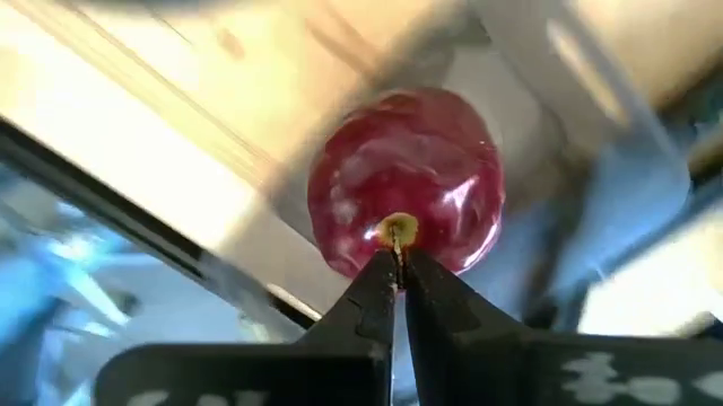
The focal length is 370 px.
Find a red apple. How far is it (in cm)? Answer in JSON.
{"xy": [404, 181], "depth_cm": 11.7}
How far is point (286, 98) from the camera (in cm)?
22.8
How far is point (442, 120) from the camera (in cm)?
13.0
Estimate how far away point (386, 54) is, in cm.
21.3
